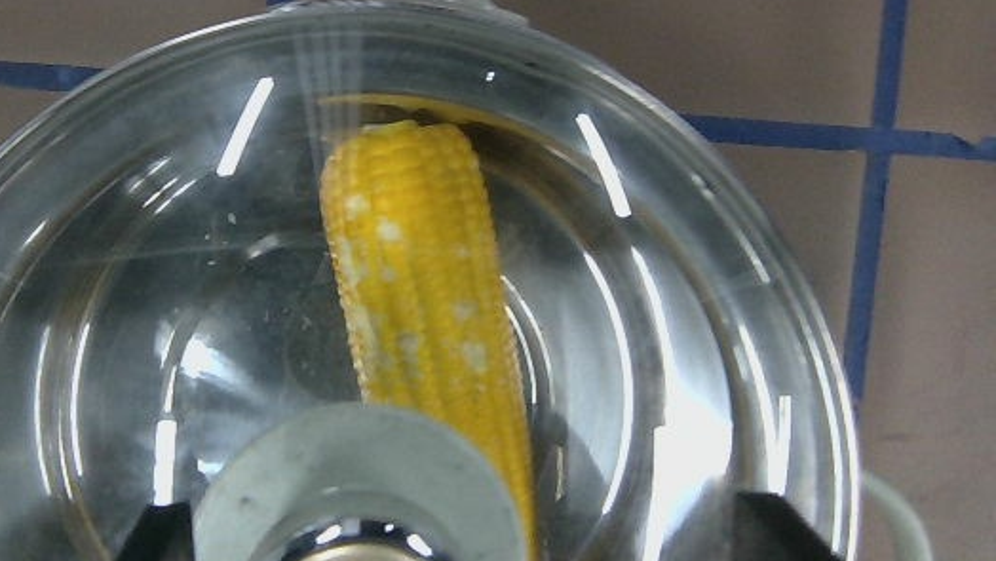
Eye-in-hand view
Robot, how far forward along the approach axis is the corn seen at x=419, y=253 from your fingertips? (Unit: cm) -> 9 centimeters
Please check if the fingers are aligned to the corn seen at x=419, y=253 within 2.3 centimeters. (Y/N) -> N
